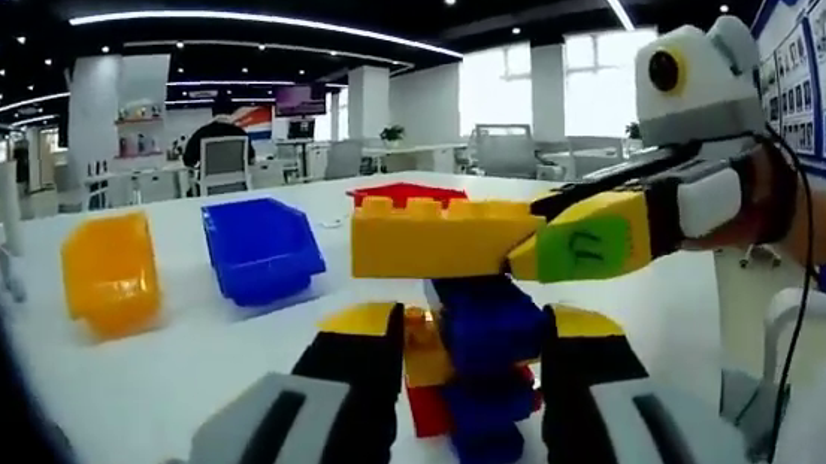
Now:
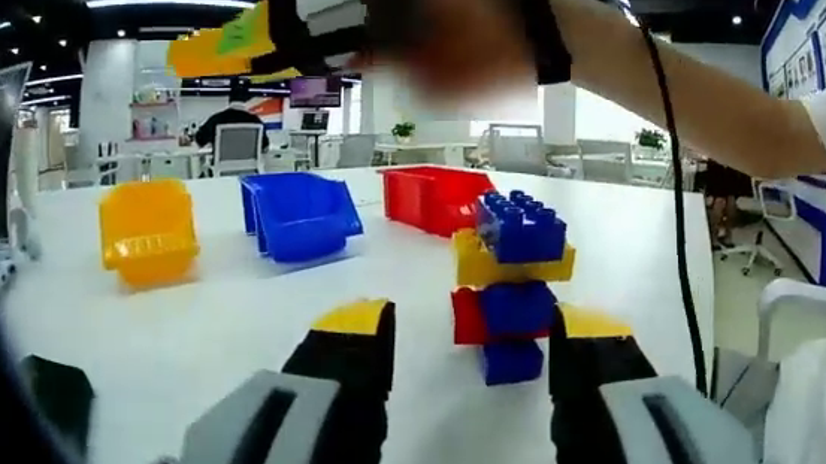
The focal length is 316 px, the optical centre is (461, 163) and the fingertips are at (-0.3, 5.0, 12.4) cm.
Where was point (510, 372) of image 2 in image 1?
[483, 462]
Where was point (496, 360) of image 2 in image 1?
[471, 433]
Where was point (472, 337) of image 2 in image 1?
[436, 428]
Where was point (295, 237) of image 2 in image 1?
[254, 279]
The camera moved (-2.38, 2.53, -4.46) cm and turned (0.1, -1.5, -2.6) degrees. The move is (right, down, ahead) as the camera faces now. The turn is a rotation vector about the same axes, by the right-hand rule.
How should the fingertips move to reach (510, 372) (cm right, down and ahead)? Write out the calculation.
In image 1: (483, 462)
Lens distortion: too large to triangulate
Depth by eye ≈ 14.1 cm
Right of the camera ≈ 2.6 cm
Down from the camera ≈ 11.2 cm
Offset = (right, down, depth) - fingertips = (2.6, 11.2, 14.1) - (-0.3, 5.0, 12.4) = (2.9, 6.2, 1.7) cm
Would closing now pinch that exact spot? no
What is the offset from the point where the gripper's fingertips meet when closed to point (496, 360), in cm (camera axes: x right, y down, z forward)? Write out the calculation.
In image 1: (471, 433)
Lens distortion: too large to triangulate
Depth by eye ≈ 14.3 cm
Right of the camera ≈ 1.9 cm
Down from the camera ≈ 10.4 cm
Offset = (right, down, depth) - fingertips = (1.9, 10.4, 14.3) - (-0.3, 5.0, 12.4) = (2.2, 5.4, 1.9) cm
Would closing now pinch that exact spot? no
